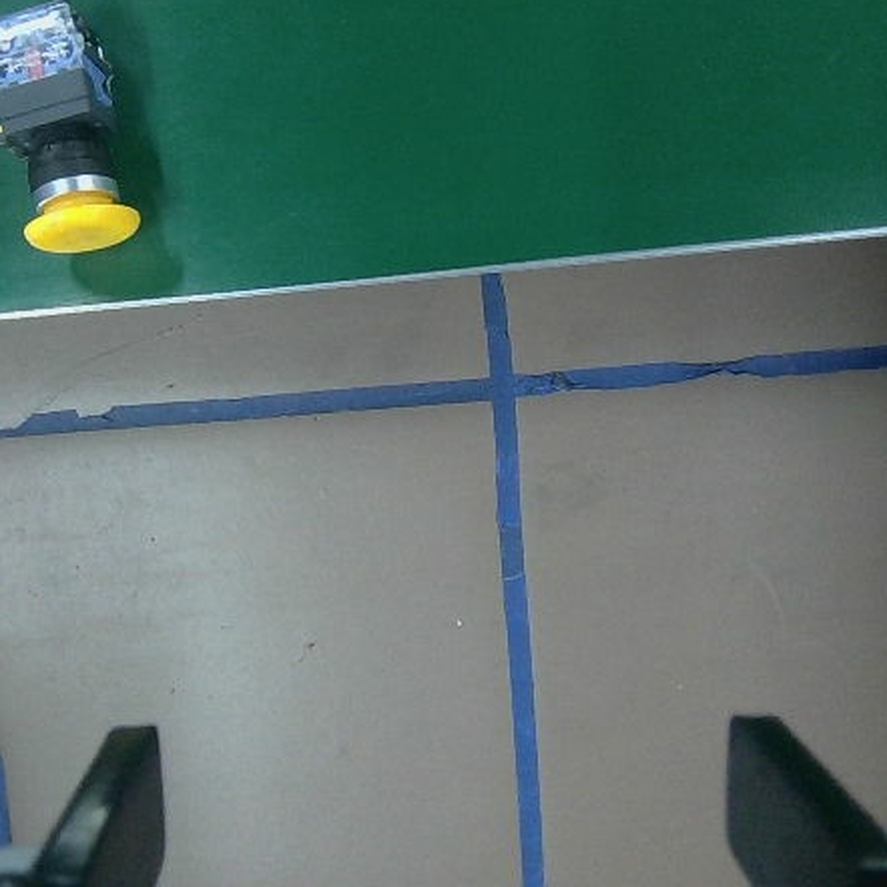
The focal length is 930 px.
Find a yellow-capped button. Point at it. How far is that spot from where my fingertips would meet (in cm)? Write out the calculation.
Where the fingertips would meet: pixel (438, 743), depth ≈ 16.0 cm
Yellow-capped button: pixel (77, 223), depth ≈ 31.3 cm
Ahead = object depth - fingertip depth = 31.3 - 16.0 = 15.3 cm
Right of the fingertips ≈ -11.0 cm
Down from the fingertips ≈ -12.0 cm
Straight-line distance = √(ahead² + right² + down²) = √(15.3² + (-11.0)² + (-12.0)²) = 22.3 cm
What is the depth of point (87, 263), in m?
0.340
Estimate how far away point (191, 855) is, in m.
0.431
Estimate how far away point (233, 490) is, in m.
0.415
